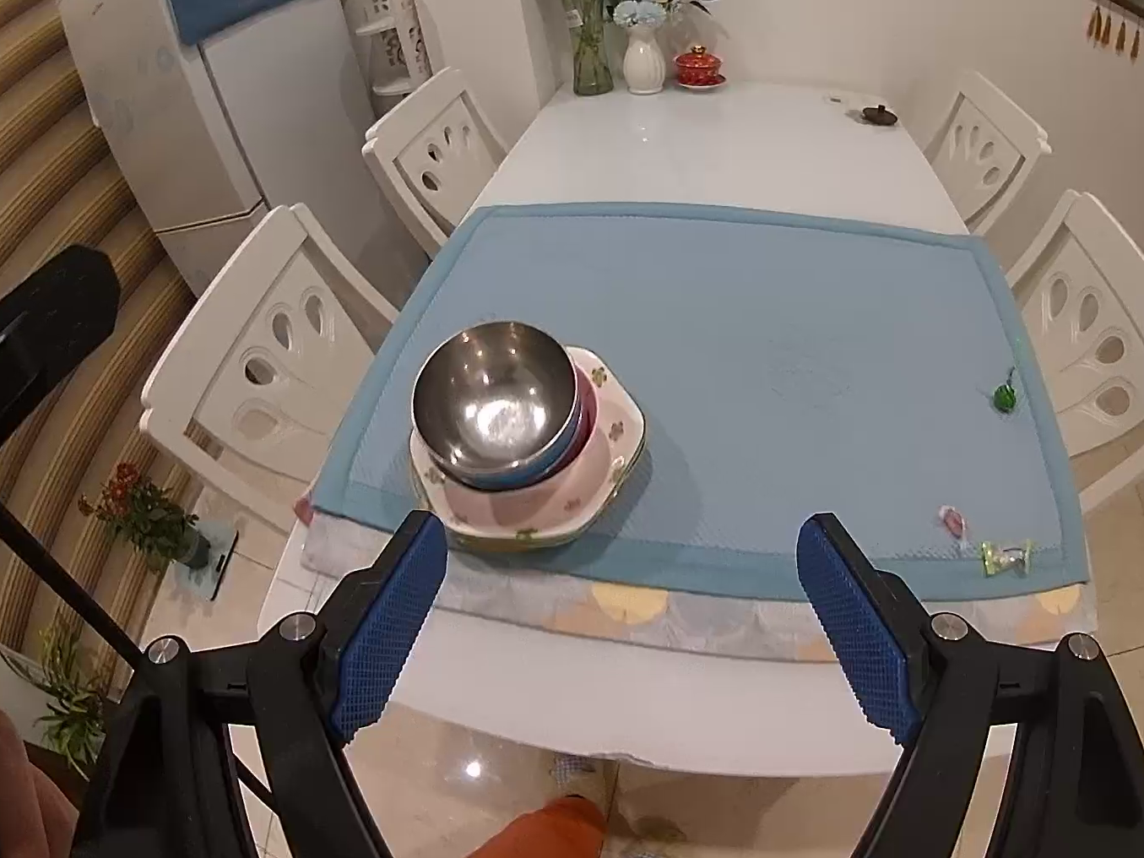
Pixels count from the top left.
How broad is the shiny steel bowl?
[A] 1 centimeter
[B] 5 centimeters
[C] 3 centimeters
[D] 11 centimeters

D

distance from the pink flowered plate located at (542, 515) to the shiny steel bowl located at (495, 393)?
[A] 77 centimeters
[B] 9 centimeters
[C] 19 centimeters
[D] 38 centimeters

B

Work out how far the shiny steel bowl is from the camera's viewpoint.
[A] 18 centimeters
[B] 36 centimeters
[C] 137 centimeters
[D] 70 centimeters

B

